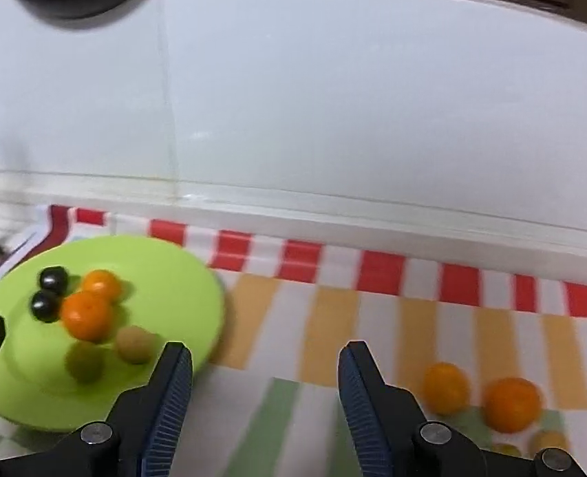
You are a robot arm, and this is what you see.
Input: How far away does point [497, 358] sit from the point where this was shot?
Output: 0.298 m
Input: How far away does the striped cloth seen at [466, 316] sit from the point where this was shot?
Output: 0.338 m
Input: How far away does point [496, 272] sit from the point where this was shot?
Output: 0.366 m
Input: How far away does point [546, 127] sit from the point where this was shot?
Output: 0.307 m
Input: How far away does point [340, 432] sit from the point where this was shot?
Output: 0.248 m
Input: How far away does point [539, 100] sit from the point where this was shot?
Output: 0.297 m
